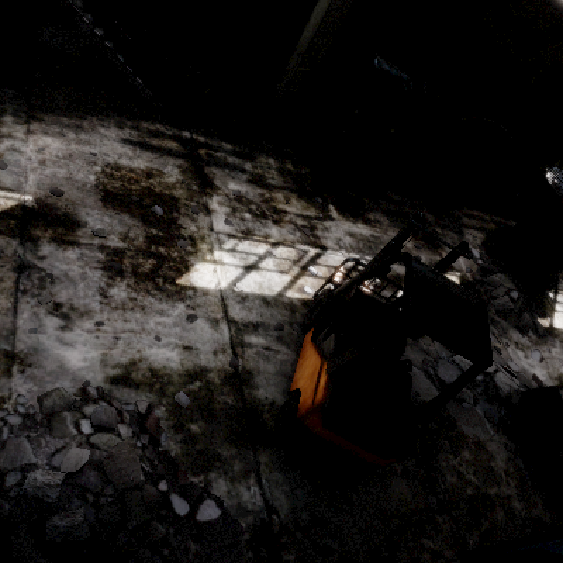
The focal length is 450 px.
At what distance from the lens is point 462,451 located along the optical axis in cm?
701

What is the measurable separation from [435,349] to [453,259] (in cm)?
265

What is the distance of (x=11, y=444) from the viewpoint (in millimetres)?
4037

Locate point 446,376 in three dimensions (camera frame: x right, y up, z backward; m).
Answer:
(2.85, -1.68, -7.94)

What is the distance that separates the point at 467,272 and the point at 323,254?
4049 millimetres

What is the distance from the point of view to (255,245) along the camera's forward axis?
7.70m

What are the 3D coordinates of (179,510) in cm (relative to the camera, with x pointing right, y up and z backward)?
(-105, -237, -435)

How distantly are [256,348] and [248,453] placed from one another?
157cm

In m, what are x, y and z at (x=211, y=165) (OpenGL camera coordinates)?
(-1.30, 2.09, -8.51)

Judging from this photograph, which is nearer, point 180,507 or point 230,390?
point 180,507

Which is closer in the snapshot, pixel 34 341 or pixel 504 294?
pixel 34 341

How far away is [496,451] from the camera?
7.38 m

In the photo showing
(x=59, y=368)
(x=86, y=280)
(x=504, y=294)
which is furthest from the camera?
(x=504, y=294)

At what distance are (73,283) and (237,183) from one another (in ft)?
12.8

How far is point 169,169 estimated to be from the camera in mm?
7855

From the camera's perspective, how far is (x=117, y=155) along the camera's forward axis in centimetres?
744

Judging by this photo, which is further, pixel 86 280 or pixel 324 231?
pixel 324 231

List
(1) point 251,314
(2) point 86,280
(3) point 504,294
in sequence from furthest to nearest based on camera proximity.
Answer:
(3) point 504,294 > (1) point 251,314 > (2) point 86,280

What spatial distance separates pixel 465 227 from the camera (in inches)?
471

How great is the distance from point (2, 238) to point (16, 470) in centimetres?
302

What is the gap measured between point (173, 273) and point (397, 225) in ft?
18.9

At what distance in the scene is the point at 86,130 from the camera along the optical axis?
7.47 m

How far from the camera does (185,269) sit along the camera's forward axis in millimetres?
6604
